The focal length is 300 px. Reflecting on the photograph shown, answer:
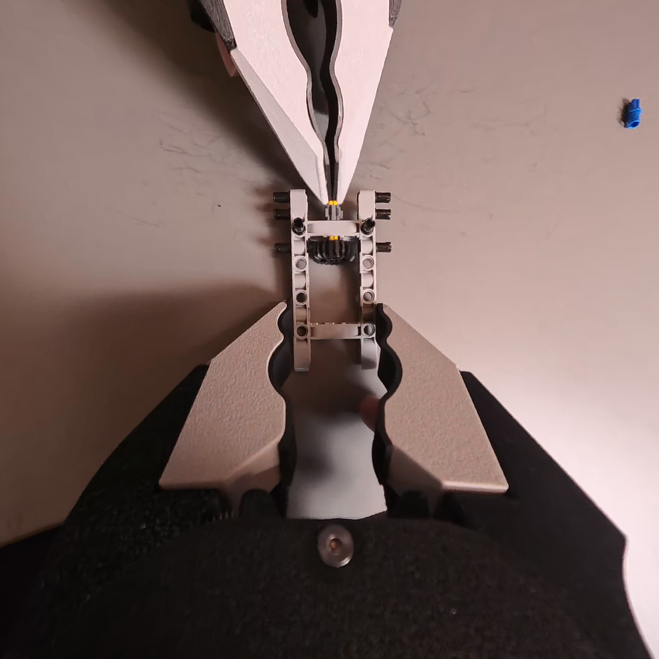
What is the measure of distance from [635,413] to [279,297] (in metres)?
0.20

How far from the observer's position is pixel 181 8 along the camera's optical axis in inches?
6.67

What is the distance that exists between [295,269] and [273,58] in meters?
0.08

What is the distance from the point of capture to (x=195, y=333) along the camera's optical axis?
0.15 metres

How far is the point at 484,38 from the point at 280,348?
0.694 ft

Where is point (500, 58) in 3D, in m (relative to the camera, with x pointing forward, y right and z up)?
(0.171, 0.096, 0.152)

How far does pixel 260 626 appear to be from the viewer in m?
0.04

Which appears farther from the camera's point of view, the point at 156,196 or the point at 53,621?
the point at 156,196

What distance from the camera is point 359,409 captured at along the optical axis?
152 mm

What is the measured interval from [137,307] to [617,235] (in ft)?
0.84

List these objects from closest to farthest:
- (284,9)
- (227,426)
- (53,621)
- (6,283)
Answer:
(53,621), (227,426), (284,9), (6,283)

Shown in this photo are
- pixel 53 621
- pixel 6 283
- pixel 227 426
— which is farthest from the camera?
pixel 6 283

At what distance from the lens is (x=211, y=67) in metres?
0.17

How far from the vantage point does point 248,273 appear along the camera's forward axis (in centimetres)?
15.8

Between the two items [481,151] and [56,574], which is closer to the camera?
[56,574]

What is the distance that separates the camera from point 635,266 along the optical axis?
0.530 ft

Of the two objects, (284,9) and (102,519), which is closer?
(102,519)

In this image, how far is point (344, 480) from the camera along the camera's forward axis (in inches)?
5.87

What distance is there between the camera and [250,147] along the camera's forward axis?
16.4cm

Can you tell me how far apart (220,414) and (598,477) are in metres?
0.19

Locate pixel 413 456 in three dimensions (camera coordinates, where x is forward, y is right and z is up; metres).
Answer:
(0.067, 0.018, -0.028)

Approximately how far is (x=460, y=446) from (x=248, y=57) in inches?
5.53

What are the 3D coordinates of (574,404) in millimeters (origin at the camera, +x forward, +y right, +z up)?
(154, 127, -40)
